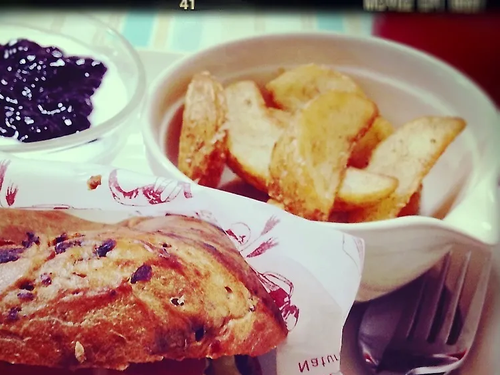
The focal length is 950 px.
[request] What would you say the width of the fried potato wedge located at (318, 152) is (millimetres)? Just the number.
[reply] 24
[request] Jaw opening for the fork tine located at (475, 306) (millimetres)? Just the number.
[reply] 5
[request] what is distance of the fork tine located at (475, 306) to the camera
Measure in millimetres. Just the number.
[reply] 339
